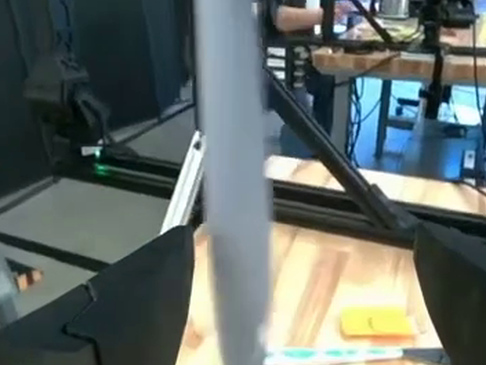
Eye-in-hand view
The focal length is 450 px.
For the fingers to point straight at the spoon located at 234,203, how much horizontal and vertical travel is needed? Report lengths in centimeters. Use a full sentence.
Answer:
The in-plane displacement between the gripper axis and the spoon located at 234,203 amounts to 1.9 centimetres to the left and 1.3 centimetres up.
